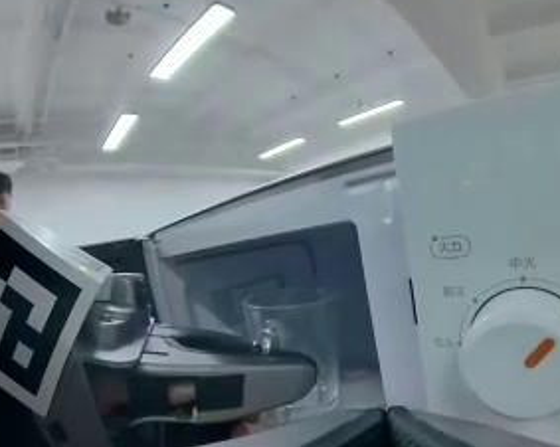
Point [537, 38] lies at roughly 3.305 m from the camera.
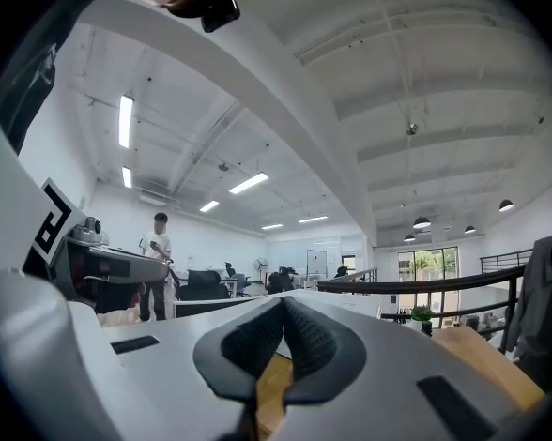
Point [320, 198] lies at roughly 5.724 m from the camera.
